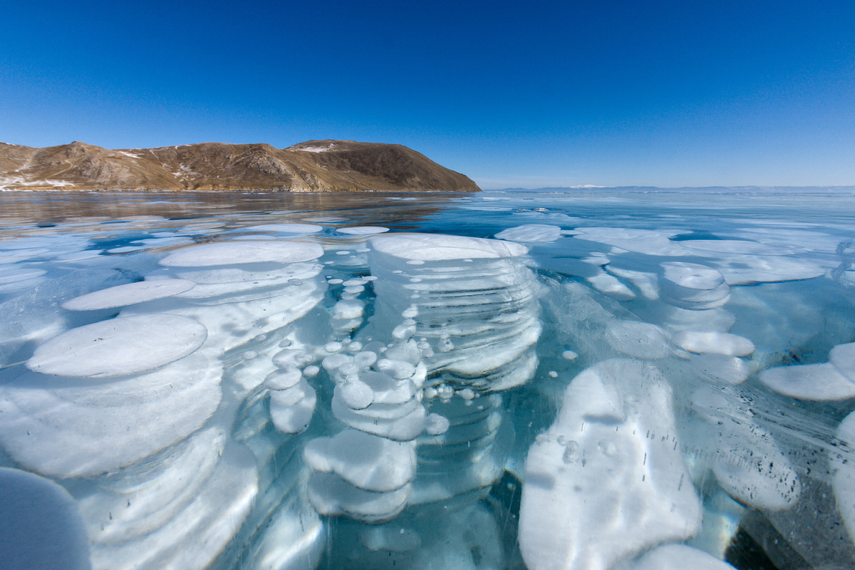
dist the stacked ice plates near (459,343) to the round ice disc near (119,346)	71.7 centimeters
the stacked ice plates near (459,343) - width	43.3 centimeters
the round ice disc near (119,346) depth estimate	72.1 centimeters
